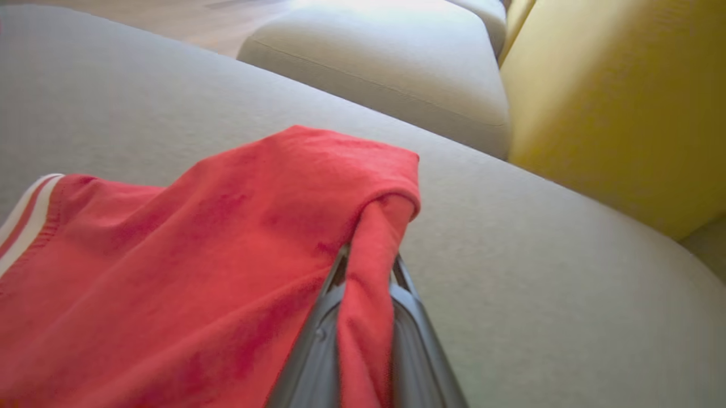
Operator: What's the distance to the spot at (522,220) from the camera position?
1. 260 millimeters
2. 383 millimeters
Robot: 1
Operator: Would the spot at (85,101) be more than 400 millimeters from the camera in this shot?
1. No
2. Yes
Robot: 1
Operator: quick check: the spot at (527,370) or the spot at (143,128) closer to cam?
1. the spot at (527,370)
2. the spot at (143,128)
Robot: 1
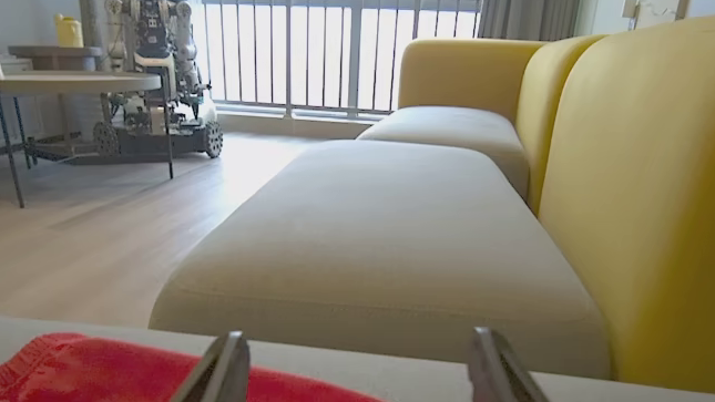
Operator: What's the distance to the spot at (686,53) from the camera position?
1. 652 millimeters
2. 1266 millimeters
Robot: 1
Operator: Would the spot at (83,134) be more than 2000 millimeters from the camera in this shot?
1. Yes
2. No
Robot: 1
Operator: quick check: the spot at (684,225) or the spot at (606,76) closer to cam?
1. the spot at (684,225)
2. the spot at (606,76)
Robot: 1
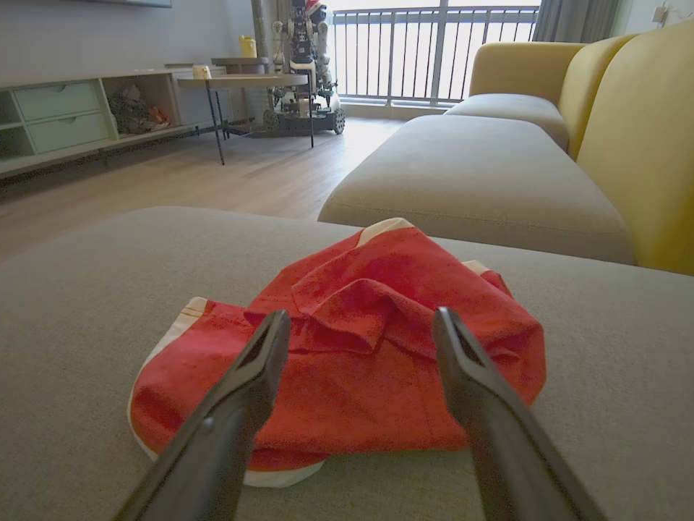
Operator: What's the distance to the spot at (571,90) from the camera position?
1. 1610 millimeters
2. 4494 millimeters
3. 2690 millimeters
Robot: 1
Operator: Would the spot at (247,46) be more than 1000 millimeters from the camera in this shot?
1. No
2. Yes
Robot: 2
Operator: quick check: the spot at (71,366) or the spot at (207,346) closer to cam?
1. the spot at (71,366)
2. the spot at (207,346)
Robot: 2
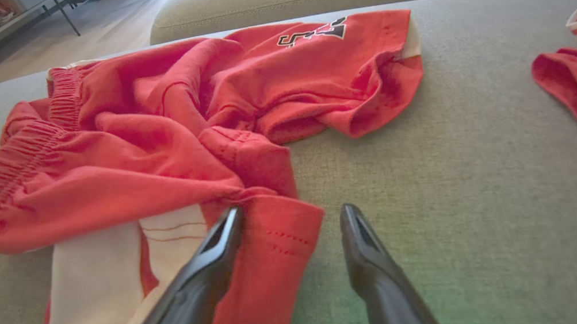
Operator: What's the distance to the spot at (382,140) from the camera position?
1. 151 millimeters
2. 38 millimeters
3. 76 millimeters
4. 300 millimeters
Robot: 1
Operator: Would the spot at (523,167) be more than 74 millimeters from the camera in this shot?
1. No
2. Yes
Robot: 2
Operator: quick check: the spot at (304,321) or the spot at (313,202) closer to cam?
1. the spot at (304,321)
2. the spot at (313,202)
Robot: 1
